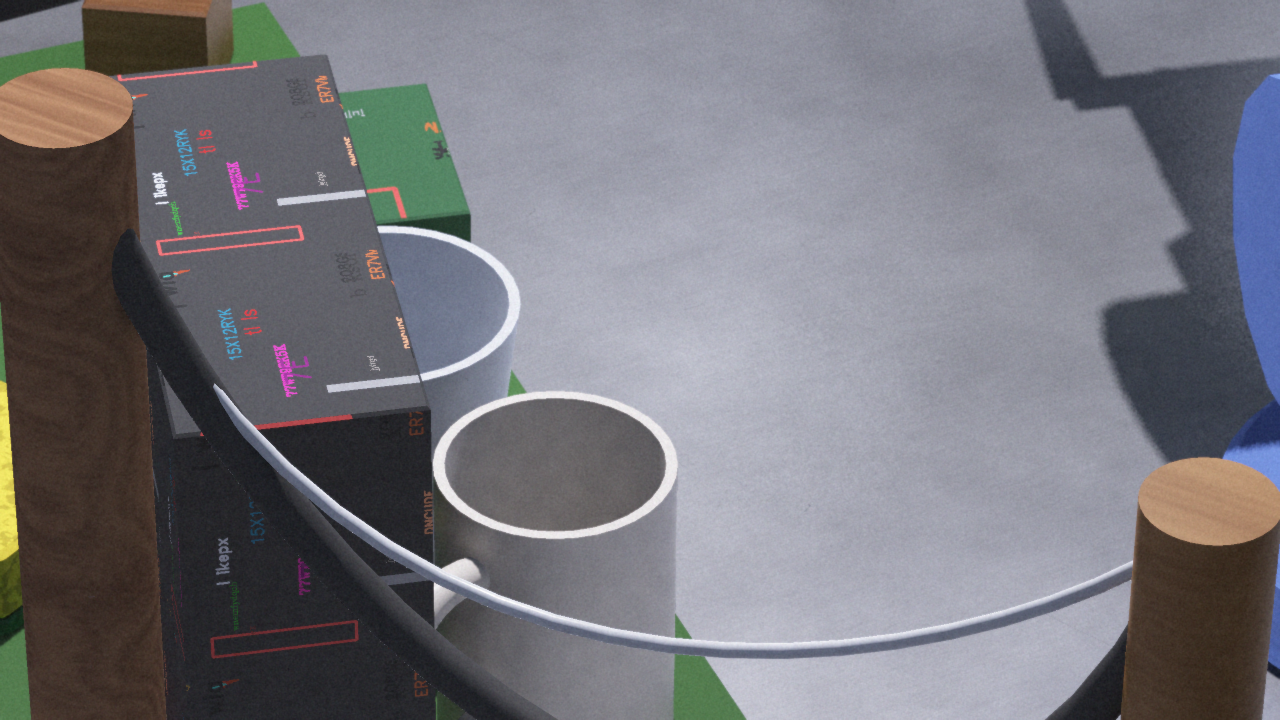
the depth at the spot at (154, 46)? 1.73 m
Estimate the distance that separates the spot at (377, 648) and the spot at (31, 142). 0.30 m
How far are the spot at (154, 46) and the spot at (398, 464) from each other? 0.50 m
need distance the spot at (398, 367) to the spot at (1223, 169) 0.53 m
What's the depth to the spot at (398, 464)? 1.26 m
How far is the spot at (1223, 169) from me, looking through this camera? 1.73 m
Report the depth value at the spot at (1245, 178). 1.50 m
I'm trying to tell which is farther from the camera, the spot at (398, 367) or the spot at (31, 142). the spot at (398, 367)
